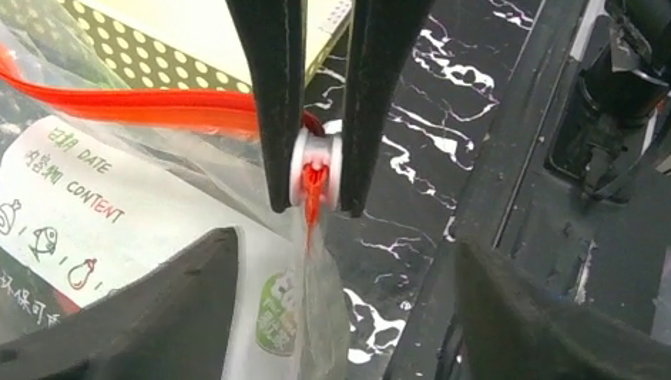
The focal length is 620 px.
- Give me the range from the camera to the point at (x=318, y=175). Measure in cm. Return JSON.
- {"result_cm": 12}
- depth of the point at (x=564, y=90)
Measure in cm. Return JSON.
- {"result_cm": 52}
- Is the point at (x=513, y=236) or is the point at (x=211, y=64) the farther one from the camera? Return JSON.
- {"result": "point at (x=513, y=236)"}
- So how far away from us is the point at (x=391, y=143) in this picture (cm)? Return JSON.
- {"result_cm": 46}
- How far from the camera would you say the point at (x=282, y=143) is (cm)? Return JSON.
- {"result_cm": 12}
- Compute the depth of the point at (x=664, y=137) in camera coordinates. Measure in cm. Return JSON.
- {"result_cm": 48}
